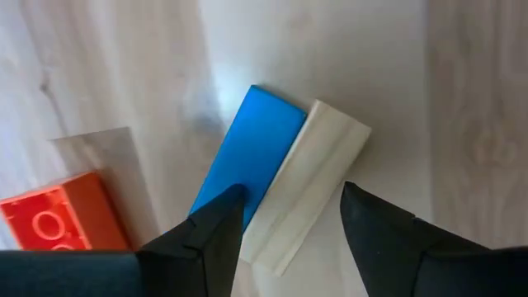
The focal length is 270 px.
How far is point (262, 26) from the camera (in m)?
0.11
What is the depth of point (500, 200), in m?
0.12
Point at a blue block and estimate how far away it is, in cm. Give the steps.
Pixel: (251, 153)
Endpoints: (219, 147), (274, 175)
Size in the image = √((274 - 219)² + (175 - 147)²) = 62 px
Physical size ≈ 2.6 cm
Depth = focal length × physical size / size in the image = 270 × 2.6 / 62 = 11.3 cm
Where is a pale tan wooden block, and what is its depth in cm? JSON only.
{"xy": [309, 186], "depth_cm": 11.3}
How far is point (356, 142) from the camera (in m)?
0.11
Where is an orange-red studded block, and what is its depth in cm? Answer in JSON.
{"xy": [57, 219], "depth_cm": 11.3}
